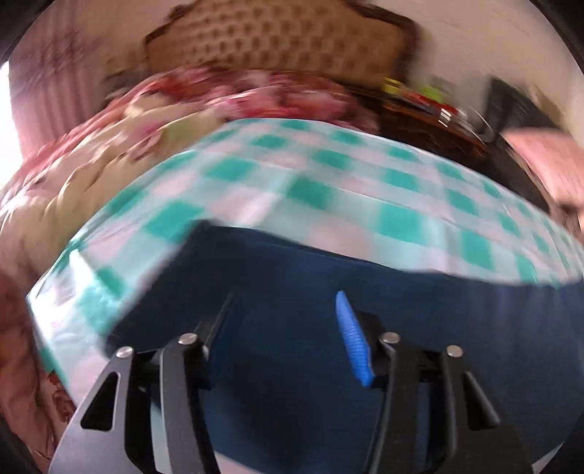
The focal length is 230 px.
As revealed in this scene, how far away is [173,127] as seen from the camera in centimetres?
39.1

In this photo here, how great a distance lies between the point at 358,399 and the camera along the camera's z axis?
10.7cm

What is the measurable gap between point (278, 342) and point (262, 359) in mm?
16

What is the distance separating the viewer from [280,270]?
0.169 m

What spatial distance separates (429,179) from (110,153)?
24.17 inches

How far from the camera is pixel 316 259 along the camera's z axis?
0.177 m

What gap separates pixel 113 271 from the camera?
0.534 ft

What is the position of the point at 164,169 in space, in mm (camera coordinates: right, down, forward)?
(-193, -107, 289)

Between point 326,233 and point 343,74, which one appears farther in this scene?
point 343,74

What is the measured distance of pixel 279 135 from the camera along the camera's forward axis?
0.369 m

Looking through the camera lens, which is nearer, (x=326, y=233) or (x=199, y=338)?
(x=199, y=338)

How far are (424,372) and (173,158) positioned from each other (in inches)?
15.50

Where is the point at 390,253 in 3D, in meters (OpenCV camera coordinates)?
(0.094, 0.013, 0.200)

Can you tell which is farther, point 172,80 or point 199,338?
point 172,80

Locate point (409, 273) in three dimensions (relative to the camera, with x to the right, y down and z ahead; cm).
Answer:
(10.0, 2.9, 17.2)

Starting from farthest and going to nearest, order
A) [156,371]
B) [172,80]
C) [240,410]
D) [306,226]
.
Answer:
[172,80] → [306,226] → [240,410] → [156,371]

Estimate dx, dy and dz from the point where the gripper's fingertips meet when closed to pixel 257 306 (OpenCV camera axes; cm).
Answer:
(-2.4, 1.1, 1.9)

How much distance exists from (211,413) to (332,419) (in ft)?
0.234

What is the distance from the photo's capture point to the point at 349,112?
0.810 metres

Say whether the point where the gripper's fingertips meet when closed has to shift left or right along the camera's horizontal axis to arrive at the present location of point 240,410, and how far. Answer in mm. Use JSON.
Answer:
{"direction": "left", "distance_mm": 30}

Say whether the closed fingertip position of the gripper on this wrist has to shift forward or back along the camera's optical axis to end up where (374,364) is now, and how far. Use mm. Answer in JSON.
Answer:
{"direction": "back", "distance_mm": 65}

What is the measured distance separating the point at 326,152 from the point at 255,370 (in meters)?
0.315

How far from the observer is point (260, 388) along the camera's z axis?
0.366 ft

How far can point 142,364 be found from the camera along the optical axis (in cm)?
6.1

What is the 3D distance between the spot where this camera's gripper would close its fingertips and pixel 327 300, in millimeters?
35

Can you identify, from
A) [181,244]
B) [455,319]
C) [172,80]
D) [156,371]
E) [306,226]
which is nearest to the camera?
[156,371]

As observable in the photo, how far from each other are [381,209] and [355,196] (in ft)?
0.112
